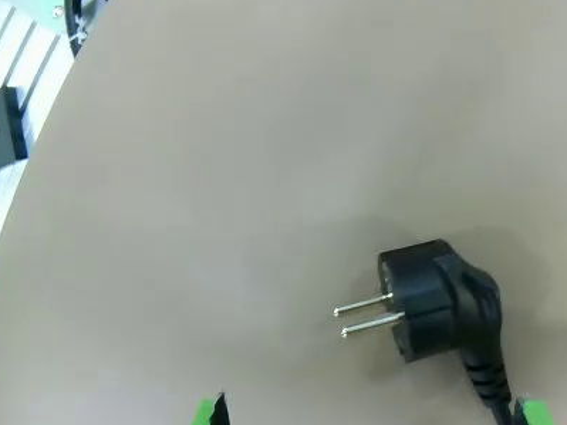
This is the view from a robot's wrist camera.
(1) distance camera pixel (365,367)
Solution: 0.184 m
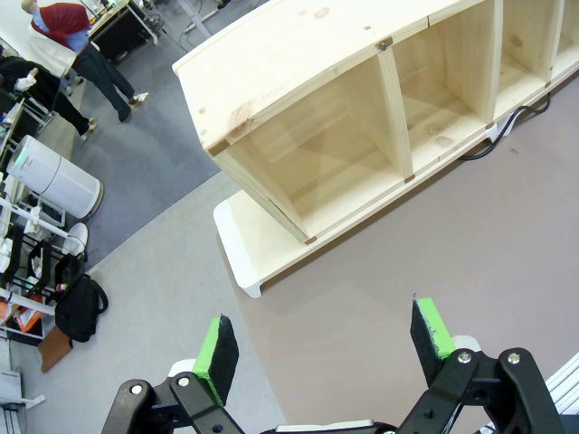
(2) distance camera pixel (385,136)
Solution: 0.455 m
